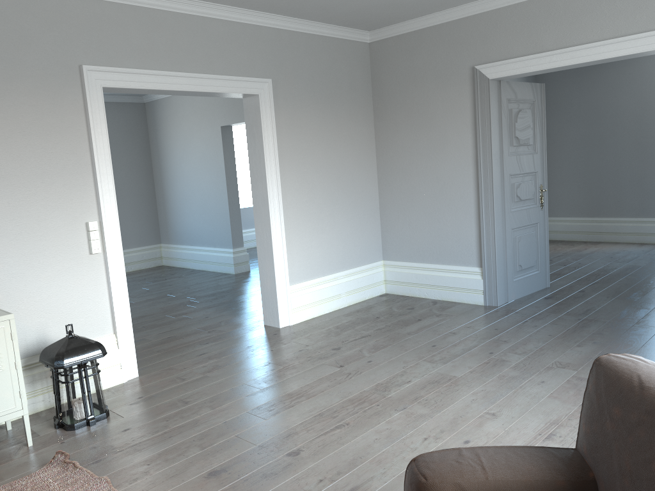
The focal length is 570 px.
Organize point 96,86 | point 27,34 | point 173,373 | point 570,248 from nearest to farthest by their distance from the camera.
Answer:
point 27,34
point 96,86
point 173,373
point 570,248

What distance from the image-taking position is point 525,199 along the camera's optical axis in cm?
551

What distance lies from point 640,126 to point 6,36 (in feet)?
25.3

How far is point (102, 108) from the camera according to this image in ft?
12.7

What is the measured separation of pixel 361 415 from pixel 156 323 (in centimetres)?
308

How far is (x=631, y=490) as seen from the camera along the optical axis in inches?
56.2

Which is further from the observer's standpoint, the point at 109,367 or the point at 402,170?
the point at 402,170

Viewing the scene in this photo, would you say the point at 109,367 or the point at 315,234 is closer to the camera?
the point at 109,367

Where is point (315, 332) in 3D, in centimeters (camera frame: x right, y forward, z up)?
(-11, 490, -79)

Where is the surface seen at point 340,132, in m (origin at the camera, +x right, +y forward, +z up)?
(0.13, 5.63, 1.08)

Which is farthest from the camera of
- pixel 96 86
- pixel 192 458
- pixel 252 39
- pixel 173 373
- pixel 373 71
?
pixel 373 71

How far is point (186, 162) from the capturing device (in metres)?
8.56

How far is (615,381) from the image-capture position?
156cm

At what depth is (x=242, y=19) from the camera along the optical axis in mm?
4693

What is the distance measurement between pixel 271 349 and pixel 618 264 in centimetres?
449

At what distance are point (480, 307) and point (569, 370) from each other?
169 centimetres

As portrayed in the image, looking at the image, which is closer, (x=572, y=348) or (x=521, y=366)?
(x=521, y=366)

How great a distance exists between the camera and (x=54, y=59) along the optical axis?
3.66 m

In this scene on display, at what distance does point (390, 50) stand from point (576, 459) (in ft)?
15.8

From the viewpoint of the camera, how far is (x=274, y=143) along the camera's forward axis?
196 inches

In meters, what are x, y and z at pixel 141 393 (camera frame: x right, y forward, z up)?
(-1.25, 3.81, -1.02)

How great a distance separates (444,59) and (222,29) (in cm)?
208

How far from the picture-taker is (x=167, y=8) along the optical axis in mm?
4209
